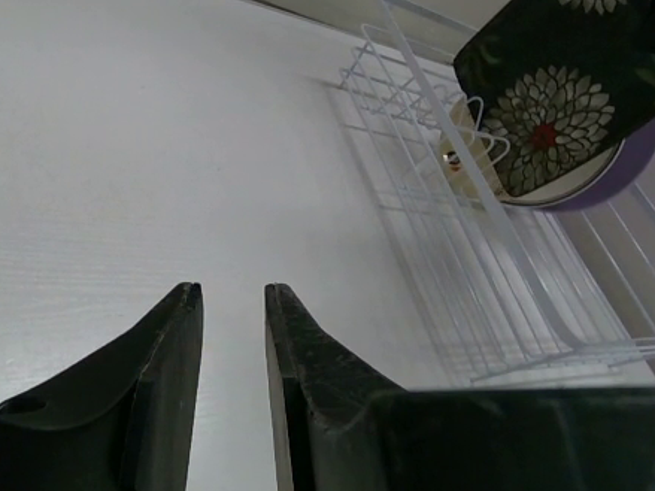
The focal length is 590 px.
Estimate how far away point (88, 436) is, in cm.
5.4
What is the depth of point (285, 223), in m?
0.50
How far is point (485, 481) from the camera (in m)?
0.03
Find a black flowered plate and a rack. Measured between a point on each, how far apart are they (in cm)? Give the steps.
Black flowered plate: pixel (563, 72), depth ≈ 56.6 cm
Rack: pixel (585, 303), depth ≈ 68.1 cm
Gap across the image ≈ 25.6 cm
Depth gap = 68.1 - 56.6 = 11.5 cm
Straight-line distance = √(gap across the image² + depth gap²) = √(25.6² + 11.5²) = 28.1 cm
